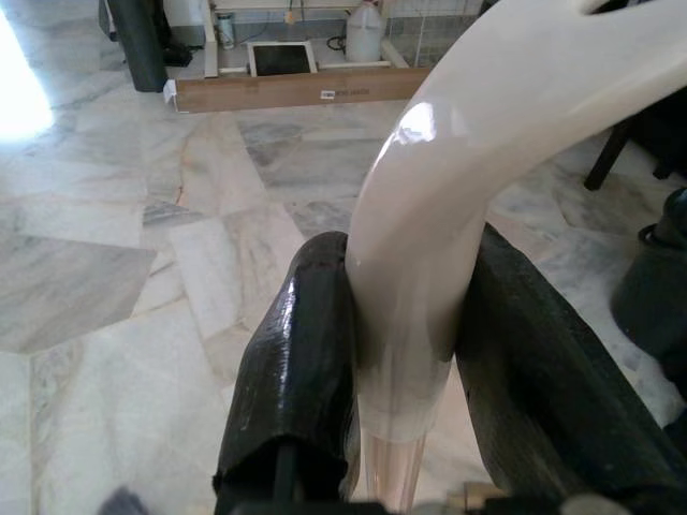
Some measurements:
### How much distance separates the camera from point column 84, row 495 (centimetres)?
About 64.3 centimetres from the camera.

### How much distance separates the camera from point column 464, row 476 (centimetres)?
About 67.7 centimetres from the camera.

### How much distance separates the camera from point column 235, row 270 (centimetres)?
About 95.3 centimetres from the camera.

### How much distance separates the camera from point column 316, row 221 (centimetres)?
About 107.0 centimetres from the camera.

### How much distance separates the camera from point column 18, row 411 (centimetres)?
About 72.8 centimetres from the camera.

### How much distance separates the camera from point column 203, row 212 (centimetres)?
About 107.3 centimetres from the camera.

